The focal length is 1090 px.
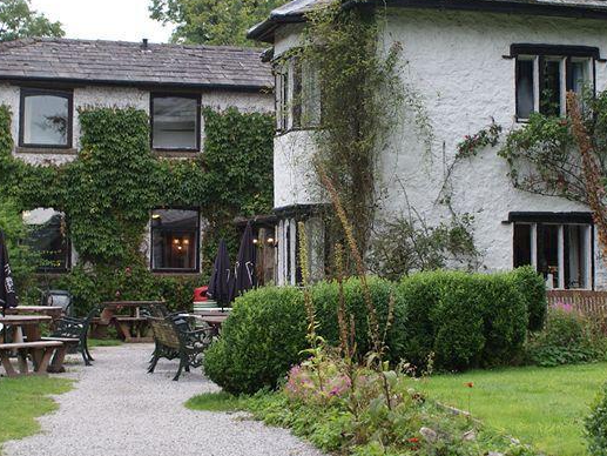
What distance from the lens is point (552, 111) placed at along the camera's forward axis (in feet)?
64.4

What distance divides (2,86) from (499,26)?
13.1 meters

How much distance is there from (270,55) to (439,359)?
32.6 feet

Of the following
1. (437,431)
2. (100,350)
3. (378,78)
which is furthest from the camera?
(100,350)

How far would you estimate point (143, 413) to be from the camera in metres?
13.4

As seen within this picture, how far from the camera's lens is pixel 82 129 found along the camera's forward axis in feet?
88.9

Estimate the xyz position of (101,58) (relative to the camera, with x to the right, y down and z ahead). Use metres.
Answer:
(-5.21, -4.38, 28.16)

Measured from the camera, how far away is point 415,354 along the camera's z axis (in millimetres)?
15164

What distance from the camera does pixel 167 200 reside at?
27.5m

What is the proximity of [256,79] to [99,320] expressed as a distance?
24.1 feet

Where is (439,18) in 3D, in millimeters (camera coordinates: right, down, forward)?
(2406, -3703, 19034)

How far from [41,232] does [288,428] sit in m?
16.6

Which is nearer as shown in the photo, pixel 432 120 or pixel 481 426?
pixel 481 426

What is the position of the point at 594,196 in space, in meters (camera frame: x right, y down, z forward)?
(1.72, -0.18, 6.37)

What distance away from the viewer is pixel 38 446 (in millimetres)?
11036

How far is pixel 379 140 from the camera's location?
18784mm

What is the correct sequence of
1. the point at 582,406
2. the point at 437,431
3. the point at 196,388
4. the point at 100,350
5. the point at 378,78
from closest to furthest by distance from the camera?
the point at 437,431
the point at 582,406
the point at 196,388
the point at 378,78
the point at 100,350

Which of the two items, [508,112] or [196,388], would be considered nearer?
[196,388]

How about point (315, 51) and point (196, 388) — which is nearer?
point (196, 388)

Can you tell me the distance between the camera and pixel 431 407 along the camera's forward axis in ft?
36.6

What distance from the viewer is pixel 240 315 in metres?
14.0

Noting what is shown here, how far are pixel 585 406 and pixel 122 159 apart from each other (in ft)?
58.3

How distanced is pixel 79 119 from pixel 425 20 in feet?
36.8
